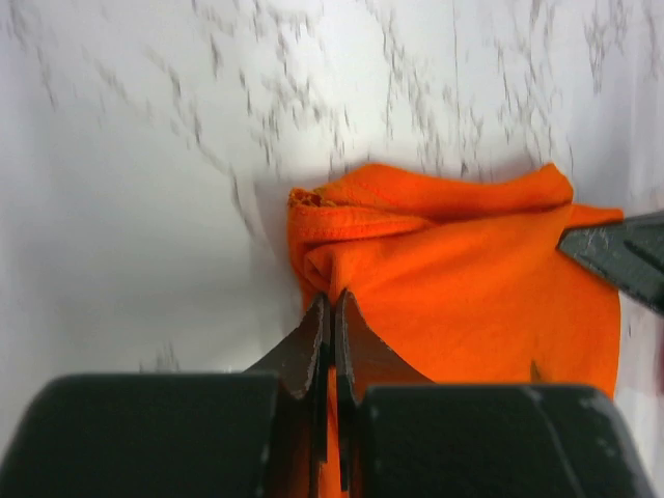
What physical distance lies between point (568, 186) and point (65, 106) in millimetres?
239

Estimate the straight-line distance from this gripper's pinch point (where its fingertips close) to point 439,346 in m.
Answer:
0.07

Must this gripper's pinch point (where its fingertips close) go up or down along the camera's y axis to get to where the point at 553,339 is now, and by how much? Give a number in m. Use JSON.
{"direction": "down", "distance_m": 0.034}

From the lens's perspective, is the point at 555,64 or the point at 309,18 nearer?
the point at 309,18

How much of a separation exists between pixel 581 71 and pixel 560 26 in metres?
0.04

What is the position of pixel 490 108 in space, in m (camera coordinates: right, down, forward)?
(0.079, -0.074, 0.210)

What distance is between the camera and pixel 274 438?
1.39 inches

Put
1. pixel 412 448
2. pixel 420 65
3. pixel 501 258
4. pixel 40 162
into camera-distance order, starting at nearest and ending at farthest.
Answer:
pixel 412 448, pixel 40 162, pixel 420 65, pixel 501 258

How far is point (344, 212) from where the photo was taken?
150 mm

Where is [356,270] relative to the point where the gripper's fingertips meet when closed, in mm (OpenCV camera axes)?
(9, -11, 6)

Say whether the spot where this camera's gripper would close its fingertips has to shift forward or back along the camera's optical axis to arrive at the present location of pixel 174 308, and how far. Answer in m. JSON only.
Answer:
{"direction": "back", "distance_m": 0.021}

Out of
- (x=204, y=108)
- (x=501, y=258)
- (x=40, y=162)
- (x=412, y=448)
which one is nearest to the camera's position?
(x=412, y=448)

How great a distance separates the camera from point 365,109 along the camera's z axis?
16.3 cm

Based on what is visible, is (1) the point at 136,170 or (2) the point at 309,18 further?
(2) the point at 309,18

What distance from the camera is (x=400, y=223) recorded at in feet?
0.55

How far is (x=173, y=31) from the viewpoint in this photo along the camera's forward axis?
0.12 meters

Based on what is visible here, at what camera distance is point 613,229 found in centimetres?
23.7

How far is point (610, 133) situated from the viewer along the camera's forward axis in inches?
11.77

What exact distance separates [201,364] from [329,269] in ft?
0.18

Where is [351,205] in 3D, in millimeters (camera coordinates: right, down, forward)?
(5, -17, 157)

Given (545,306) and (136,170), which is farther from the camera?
(545,306)

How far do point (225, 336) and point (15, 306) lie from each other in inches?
2.34

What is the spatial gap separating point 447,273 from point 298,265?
0.236 ft

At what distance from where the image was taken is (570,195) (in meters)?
0.23

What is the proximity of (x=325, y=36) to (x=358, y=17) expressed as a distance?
0.02 metres

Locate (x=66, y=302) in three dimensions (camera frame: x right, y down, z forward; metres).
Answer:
(-0.075, 0.014, 0.111)

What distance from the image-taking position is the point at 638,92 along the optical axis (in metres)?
0.32
